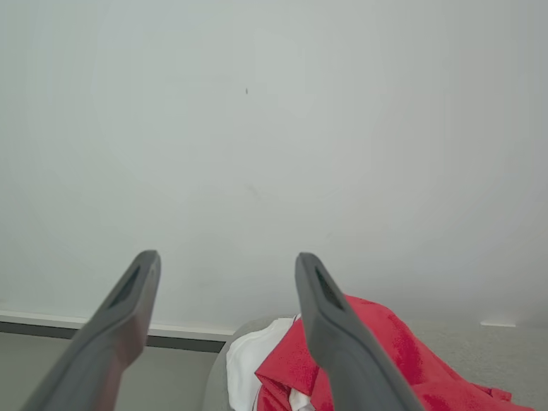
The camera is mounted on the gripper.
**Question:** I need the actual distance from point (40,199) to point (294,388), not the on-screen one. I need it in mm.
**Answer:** approximately 575 mm

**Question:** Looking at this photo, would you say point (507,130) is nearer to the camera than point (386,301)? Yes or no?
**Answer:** yes

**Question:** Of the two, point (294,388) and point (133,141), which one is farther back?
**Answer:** point (133,141)

